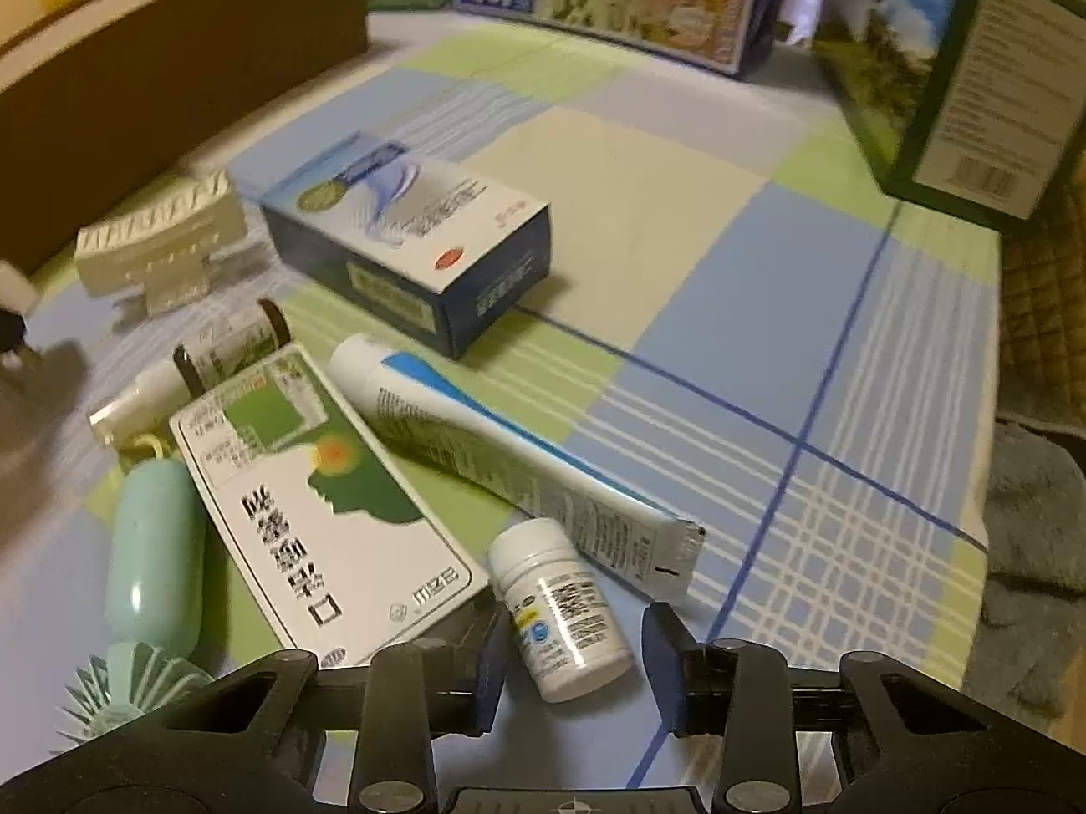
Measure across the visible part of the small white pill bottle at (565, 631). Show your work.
True size ≈ 5.1 cm
Edge pixels: (514, 526), (594, 690)
Size in the image = √((594 − 514)² + (690 − 526)²) = 182 px
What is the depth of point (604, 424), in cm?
22.9
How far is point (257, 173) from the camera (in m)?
0.314
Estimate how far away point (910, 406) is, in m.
0.244
